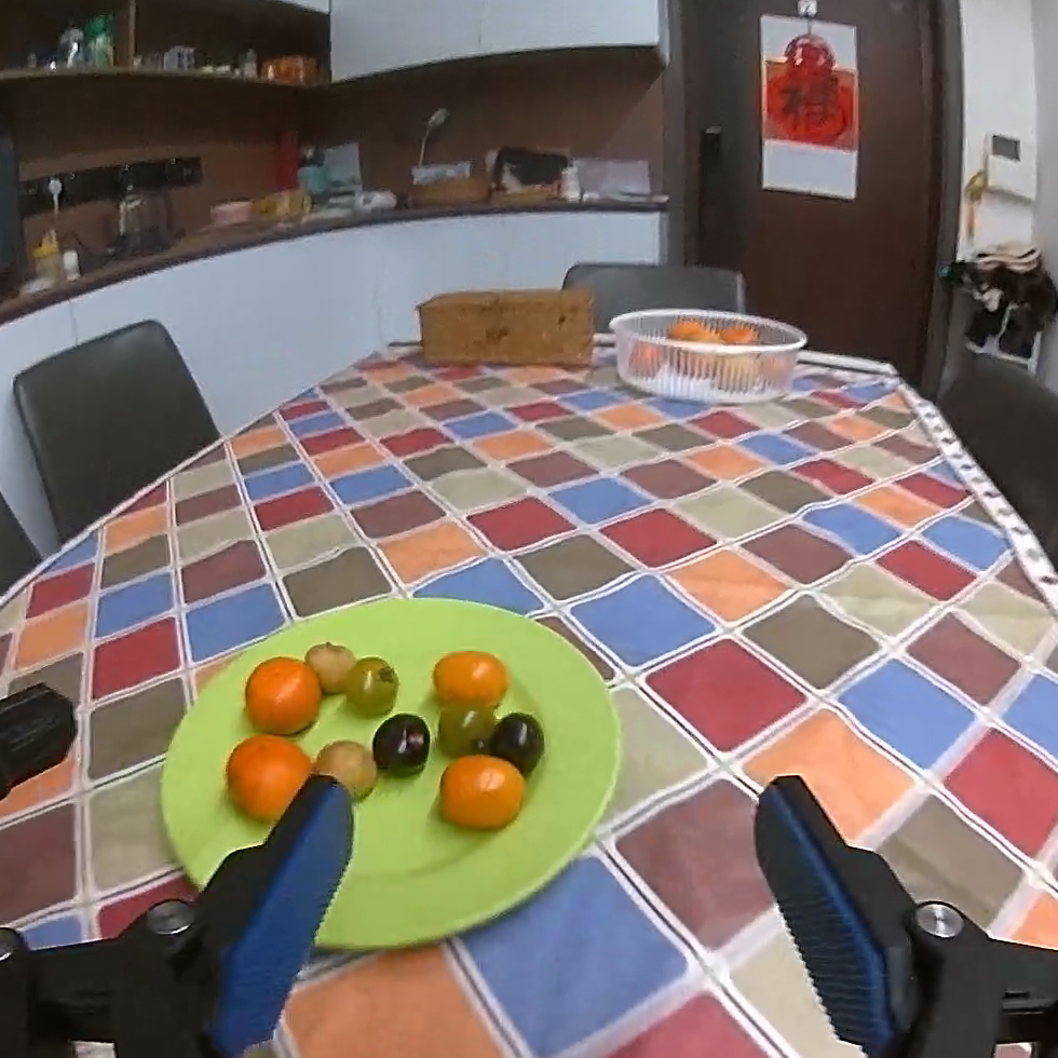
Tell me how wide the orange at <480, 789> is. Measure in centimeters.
3 centimeters

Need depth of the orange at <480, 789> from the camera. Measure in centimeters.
26 centimeters

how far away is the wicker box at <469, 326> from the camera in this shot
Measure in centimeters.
91 centimeters

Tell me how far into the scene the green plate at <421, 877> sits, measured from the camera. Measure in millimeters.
243 millimeters

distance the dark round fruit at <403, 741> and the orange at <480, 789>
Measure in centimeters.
5 centimeters

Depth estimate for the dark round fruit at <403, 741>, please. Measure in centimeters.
29 centimeters

